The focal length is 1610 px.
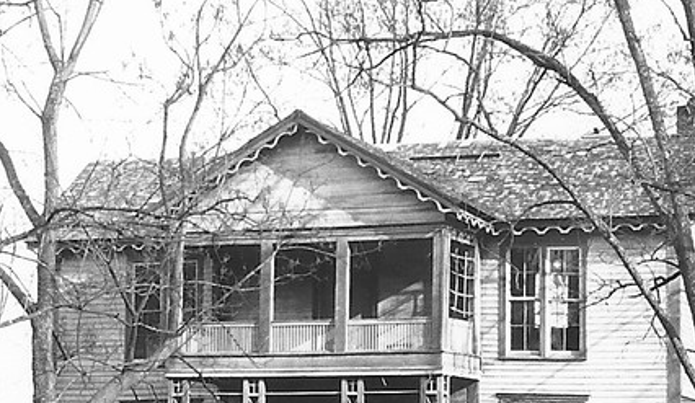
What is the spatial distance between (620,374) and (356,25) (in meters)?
15.5

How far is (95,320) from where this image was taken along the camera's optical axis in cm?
3226

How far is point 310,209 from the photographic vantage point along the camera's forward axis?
98.6ft

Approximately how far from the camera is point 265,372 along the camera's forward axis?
2989 cm

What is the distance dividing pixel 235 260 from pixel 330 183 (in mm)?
3373

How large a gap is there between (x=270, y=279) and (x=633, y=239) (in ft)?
22.4

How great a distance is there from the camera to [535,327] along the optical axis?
1197 inches

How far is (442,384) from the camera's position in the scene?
28.9m

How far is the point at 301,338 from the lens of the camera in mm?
30140

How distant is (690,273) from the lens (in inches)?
816

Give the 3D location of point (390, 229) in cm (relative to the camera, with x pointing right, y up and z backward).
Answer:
(79, -51, -2948)

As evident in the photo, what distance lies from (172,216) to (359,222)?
1250 cm

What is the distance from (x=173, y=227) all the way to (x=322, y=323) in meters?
10.8

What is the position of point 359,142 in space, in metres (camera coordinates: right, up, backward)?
(0.23, 1.10, -30.09)

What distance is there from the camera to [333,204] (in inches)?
1184

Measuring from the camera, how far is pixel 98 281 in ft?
104

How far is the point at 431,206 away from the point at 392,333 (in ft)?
8.16

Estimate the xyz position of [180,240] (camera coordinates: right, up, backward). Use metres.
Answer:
(-2.16, -0.51, -20.73)
